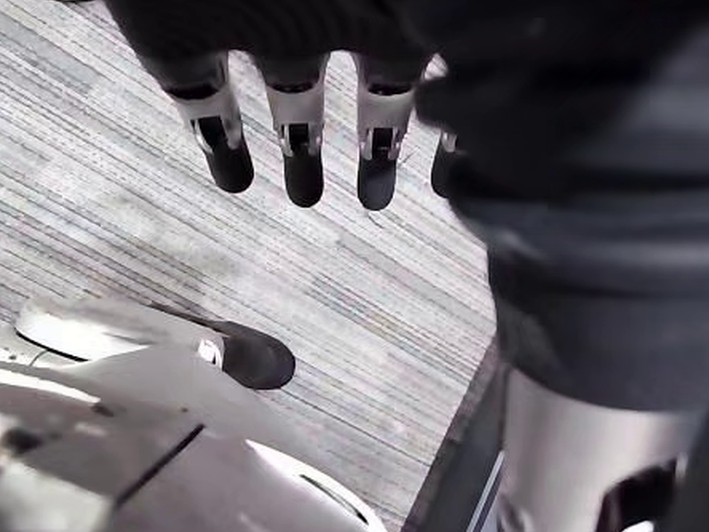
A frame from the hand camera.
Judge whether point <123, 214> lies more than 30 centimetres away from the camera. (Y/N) Y
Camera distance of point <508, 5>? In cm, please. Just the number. 5.3
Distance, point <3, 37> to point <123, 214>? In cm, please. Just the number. 20.6
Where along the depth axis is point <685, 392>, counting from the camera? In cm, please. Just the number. 6.6
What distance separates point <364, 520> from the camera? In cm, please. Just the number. 18.1
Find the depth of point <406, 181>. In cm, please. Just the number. 63.6
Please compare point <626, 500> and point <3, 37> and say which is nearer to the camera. point <626, 500>
